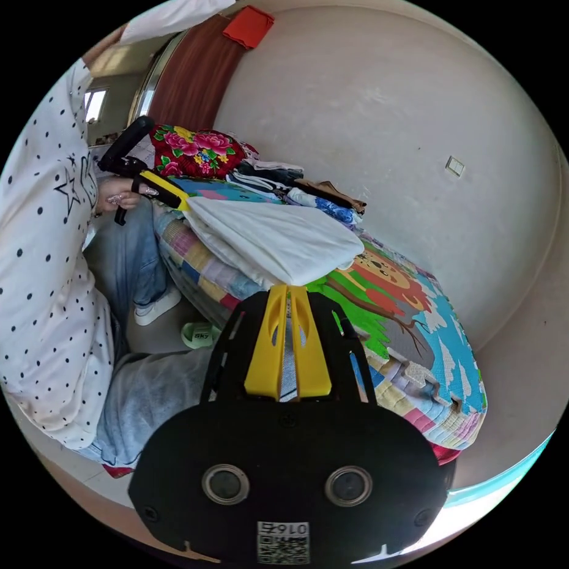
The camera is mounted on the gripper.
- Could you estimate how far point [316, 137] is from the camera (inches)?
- The depth is 41.1 inches.
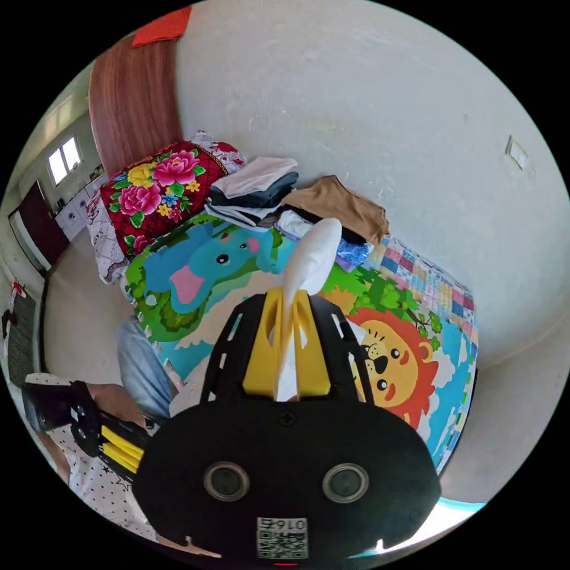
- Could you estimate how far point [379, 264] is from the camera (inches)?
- The depth is 27.1 inches.
